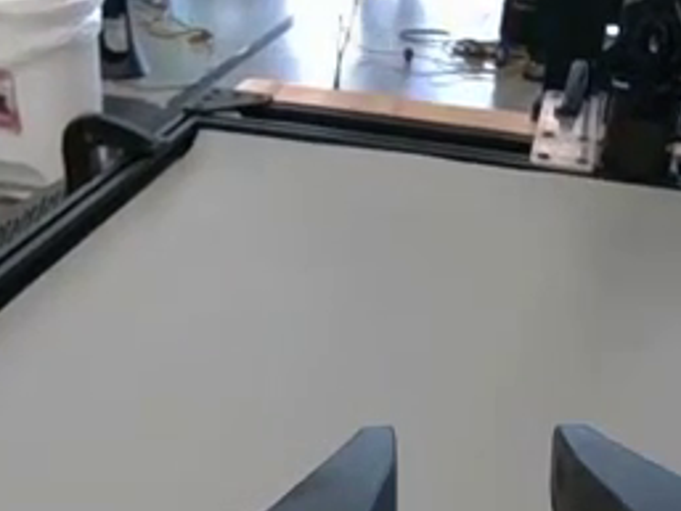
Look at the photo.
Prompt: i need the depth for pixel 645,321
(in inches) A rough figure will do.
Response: 20 in.

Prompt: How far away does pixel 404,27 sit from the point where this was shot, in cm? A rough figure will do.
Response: 397 cm.

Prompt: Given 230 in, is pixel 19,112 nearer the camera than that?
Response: Yes.

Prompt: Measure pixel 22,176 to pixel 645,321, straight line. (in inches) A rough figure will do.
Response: 87 in.

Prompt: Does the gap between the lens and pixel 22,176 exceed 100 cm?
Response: Yes.

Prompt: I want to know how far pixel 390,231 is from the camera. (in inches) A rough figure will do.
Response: 23 in.

